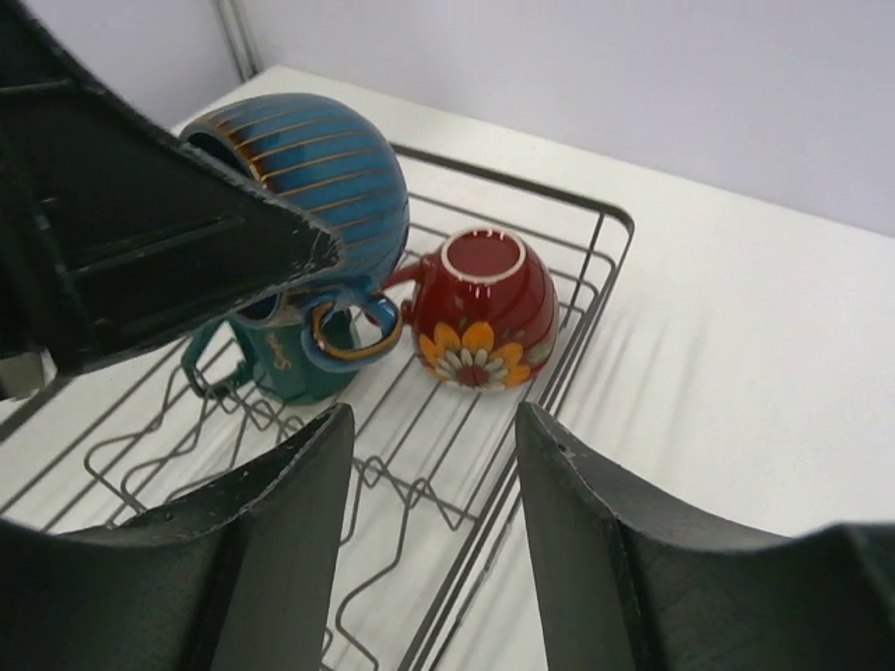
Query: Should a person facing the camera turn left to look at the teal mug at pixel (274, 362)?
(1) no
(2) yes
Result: (1) no
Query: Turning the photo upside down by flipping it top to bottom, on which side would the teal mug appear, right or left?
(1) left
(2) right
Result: (1) left
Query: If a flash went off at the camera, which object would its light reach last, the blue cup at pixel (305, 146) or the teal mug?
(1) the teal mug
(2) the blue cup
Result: (1) the teal mug
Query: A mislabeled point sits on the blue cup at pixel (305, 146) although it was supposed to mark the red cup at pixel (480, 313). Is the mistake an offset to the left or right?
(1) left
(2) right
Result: (1) left
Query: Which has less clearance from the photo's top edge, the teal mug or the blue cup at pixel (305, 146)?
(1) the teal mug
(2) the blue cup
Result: (2) the blue cup
